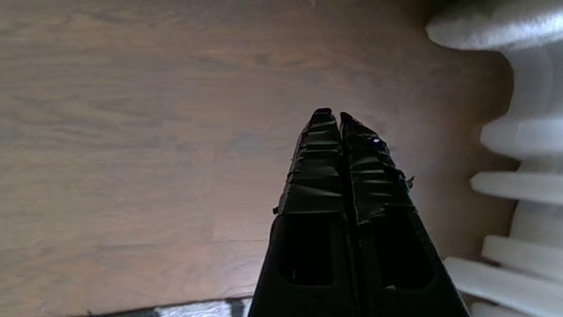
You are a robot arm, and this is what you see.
The surface at (67,256) — depth? Answer in a sentence.
Answer:
The distance from the camera to the surface at (67,256) is 64.3 cm.
between the surface at (364,111) and the surface at (165,253) which is further from camera
Answer in a sentence.
Answer:
Of the surface at (364,111) and the surface at (165,253), the more distant from the viewpoint is the surface at (364,111).
What's the depth to the surface at (77,144)? Tell me briefly.
Answer:
The surface at (77,144) is at a depth of 67.5 cm.
